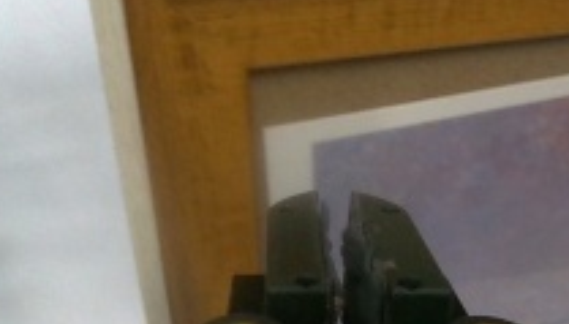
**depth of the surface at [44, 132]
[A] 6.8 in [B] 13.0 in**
B

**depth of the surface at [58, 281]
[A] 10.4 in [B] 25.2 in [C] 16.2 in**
A

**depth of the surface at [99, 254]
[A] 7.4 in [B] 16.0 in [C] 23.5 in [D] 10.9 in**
D

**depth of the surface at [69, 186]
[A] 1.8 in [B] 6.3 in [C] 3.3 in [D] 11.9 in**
D

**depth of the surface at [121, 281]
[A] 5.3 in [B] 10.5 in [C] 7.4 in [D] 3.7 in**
B

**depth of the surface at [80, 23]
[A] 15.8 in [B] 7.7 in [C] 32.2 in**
A

